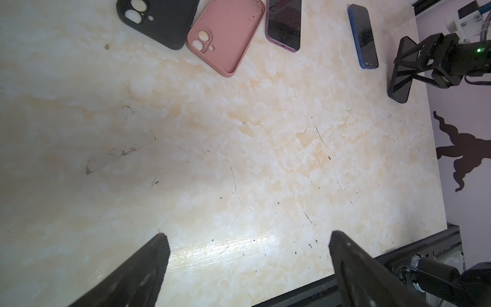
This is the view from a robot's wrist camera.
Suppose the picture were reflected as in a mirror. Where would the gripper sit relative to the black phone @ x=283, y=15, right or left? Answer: Right
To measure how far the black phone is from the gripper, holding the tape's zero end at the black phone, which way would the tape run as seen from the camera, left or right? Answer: Left
